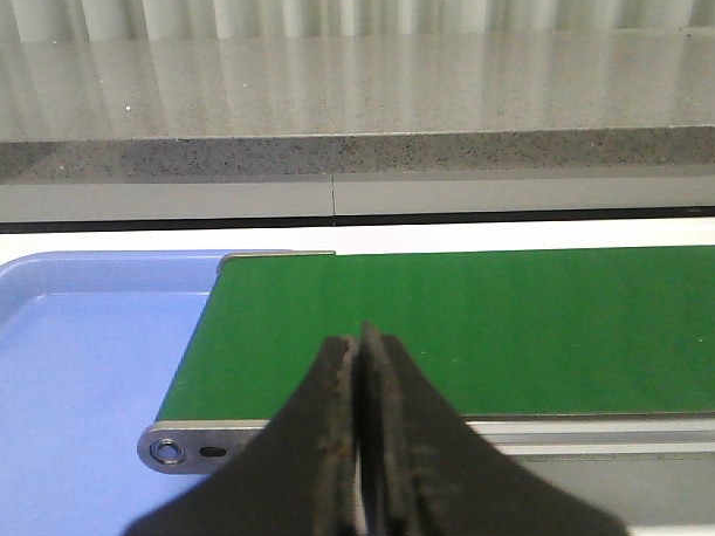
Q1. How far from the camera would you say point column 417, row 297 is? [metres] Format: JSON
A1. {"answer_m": 0.335}

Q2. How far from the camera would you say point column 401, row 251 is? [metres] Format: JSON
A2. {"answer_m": 0.518}

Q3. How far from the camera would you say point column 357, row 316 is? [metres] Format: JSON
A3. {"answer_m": 0.322}

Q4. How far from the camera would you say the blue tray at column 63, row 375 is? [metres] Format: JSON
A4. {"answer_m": 0.384}

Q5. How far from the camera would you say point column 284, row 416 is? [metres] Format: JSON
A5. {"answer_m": 0.087}

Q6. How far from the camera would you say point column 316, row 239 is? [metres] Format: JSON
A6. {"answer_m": 0.544}

